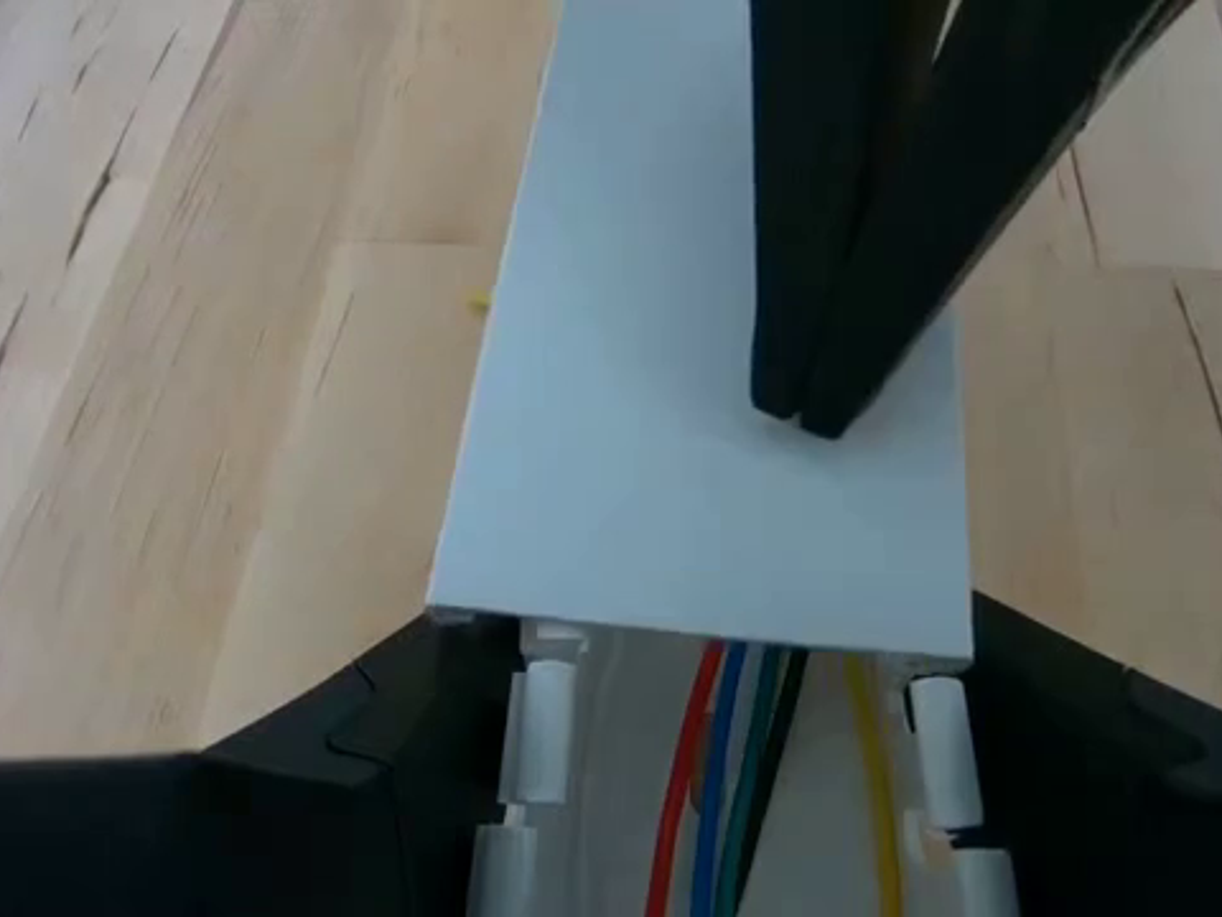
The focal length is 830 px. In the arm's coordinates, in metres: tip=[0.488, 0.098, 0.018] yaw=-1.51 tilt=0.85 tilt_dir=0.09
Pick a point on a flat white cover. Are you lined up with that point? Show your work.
Flat white cover: pixel (691, 485)
Where the gripper would land if lowered straight down: (722, 609)
Gap right in the picture: about -0.004 m
Gap up in the picture: about 0.002 m
Picture right, in the arm's axes = (cos(yaw), sin(yaw)) = (cos(-1.51), sin(-1.51)) = (0.061, -0.998)
Picture up, in the arm's axes = (-sin(yaw), cos(yaw)) = (0.998, 0.061)
Move = gap right * picture right + gap up * picture up = -0.004 * (0.061, -0.998) + 0.002 * (0.998, 0.061) = (0.002, 0.004) m
Goal = tip + move = (0.488, 0.098) + (0.002, 0.004) = (0.490, 0.102) m
Length of the move = sqrt(0.002^2 + 0.004^2) = 0.004 m
Lined up (within 0.02 m)? 0.004 < 0.02, so yes
